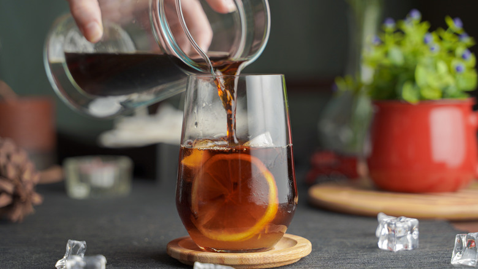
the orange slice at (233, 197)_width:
5.8 cm
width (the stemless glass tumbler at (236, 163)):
7.1 cm
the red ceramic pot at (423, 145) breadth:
9.5 cm
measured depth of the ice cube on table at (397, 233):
58.2 cm
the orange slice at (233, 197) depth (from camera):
53.5 cm
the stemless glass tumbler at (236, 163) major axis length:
11.1 cm
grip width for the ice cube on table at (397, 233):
2.4 cm
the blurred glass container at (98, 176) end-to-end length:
6.7 cm
